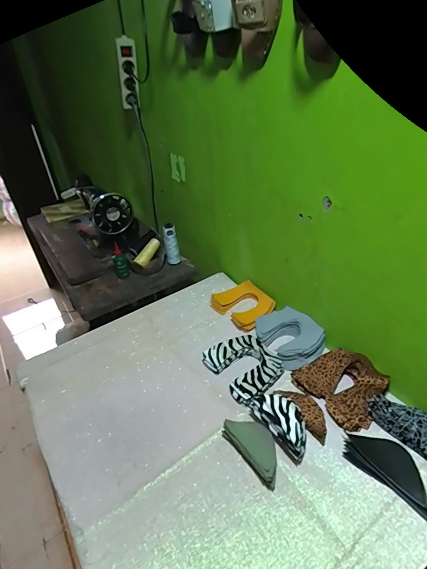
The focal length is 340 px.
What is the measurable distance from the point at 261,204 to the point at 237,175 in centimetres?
9.2

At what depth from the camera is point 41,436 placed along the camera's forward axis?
65.6cm

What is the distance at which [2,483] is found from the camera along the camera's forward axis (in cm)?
129.6

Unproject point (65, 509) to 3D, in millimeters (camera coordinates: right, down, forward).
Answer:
(-236, 360, 535)

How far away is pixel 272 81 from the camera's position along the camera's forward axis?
594mm

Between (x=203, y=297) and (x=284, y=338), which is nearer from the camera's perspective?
(x=284, y=338)

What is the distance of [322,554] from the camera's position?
47.3cm

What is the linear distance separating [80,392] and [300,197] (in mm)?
615

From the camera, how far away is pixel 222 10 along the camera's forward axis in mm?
573

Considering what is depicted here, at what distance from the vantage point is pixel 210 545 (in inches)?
19.26

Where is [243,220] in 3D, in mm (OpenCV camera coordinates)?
(79, -167, 876)

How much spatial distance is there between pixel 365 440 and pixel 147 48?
3.120 feet

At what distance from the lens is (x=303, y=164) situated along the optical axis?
0.61 meters

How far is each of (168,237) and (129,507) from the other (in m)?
0.73

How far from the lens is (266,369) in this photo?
0.70m

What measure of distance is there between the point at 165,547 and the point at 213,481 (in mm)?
113

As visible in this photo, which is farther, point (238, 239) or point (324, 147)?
point (238, 239)

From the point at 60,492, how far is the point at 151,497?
0.15m

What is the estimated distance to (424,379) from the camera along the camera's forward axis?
60.8 centimetres

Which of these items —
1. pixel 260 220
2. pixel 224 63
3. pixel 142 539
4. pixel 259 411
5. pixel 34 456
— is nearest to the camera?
pixel 142 539

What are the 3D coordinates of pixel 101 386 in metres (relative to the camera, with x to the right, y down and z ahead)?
(-0.245, 0.224, 0.734)

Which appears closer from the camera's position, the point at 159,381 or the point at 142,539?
the point at 142,539

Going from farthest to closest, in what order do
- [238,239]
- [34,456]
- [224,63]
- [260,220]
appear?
[34,456] → [238,239] → [260,220] → [224,63]
